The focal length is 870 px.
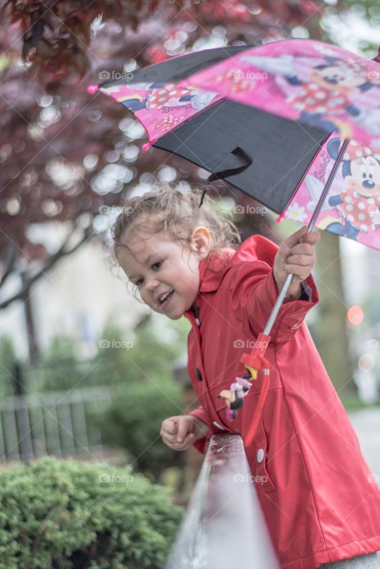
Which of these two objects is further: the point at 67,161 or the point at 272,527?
the point at 67,161

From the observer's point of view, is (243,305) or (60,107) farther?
(60,107)

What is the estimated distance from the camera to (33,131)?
5531mm

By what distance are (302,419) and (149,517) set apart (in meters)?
1.18

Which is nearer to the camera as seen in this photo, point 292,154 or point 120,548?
point 292,154

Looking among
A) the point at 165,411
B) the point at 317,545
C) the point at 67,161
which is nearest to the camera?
the point at 317,545

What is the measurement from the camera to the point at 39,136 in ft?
17.8

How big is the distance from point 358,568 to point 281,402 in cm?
49

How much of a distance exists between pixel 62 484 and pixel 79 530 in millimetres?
214

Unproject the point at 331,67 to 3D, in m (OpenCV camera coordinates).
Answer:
(0.32, -0.49, 1.97)

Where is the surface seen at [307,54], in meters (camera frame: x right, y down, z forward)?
(0.26, -0.52, 1.97)

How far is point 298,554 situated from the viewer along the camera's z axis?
7.29ft

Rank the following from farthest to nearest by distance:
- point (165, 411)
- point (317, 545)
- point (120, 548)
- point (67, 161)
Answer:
1. point (165, 411)
2. point (67, 161)
3. point (120, 548)
4. point (317, 545)

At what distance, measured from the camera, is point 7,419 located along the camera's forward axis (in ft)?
33.2

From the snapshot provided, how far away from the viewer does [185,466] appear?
24.4ft

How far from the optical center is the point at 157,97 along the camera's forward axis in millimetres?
2485

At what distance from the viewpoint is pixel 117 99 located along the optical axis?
2432 millimetres

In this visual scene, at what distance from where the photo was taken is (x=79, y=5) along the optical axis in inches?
124

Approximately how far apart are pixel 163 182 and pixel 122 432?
4850 millimetres

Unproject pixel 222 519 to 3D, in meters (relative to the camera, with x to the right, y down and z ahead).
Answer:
(0.08, 0.57, 2.09)

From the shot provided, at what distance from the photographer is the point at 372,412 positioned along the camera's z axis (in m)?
16.7

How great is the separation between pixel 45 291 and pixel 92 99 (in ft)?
57.0

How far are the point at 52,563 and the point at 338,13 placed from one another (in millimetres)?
4648
